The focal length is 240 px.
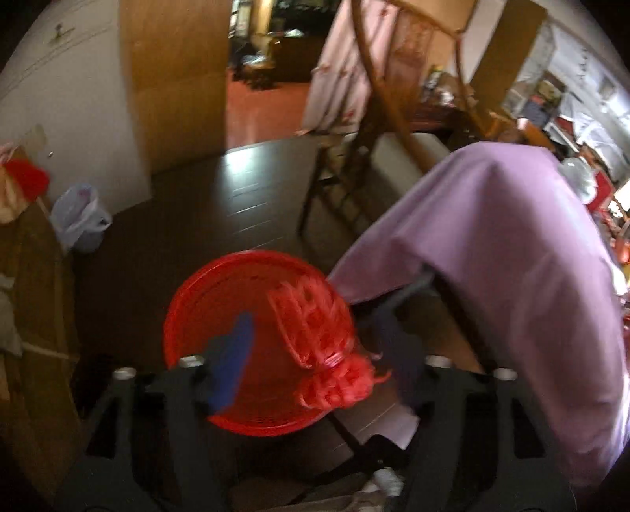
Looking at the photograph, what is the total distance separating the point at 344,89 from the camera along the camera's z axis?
59.61 inches

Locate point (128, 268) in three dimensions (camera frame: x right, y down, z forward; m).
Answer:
(-0.780, 0.067, 0.783)

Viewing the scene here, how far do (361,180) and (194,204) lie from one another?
32.72 inches

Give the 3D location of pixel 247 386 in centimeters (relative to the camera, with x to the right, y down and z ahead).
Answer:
(-7.9, 15.6, 24.1)

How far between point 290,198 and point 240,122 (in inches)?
45.22

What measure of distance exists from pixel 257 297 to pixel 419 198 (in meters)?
0.245

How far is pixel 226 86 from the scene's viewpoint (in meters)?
1.085

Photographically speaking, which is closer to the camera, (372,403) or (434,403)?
(434,403)

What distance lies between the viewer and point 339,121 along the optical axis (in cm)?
174.5

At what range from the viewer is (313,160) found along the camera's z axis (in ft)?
4.718

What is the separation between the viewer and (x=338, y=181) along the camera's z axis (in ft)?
2.197

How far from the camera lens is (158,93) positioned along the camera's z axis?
865mm

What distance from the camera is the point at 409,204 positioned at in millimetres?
222

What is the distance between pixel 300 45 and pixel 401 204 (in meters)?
3.273

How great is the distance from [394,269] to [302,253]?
777mm

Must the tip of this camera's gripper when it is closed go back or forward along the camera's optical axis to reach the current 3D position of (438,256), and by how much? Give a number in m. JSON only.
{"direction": "forward", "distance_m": 0.051}

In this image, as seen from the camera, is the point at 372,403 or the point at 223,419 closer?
the point at 223,419

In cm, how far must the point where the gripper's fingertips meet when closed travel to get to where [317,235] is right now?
96.0

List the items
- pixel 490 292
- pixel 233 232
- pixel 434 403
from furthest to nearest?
pixel 233 232 → pixel 490 292 → pixel 434 403

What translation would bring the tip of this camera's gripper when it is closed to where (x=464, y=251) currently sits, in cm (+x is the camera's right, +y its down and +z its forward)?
(12.7, -3.6, 4.9)

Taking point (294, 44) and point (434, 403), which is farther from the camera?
point (294, 44)

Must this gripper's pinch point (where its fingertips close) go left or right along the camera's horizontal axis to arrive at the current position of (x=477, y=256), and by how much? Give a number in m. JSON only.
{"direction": "right", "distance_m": 0.138}

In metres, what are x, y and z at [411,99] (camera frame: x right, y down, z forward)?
(0.341, -0.546, 0.693)

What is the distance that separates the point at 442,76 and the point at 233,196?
2260 millimetres

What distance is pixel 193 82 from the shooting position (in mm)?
945

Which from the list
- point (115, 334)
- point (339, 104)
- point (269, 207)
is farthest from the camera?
point (339, 104)

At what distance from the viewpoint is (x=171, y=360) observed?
0.632 ft
